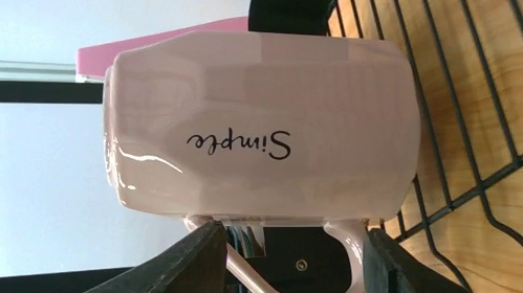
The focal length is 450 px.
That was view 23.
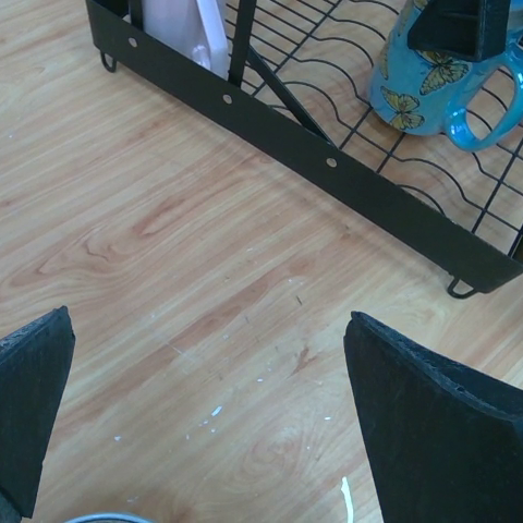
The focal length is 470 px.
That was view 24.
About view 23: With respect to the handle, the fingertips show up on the left side of the frame.
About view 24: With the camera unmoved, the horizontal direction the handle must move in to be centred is left.
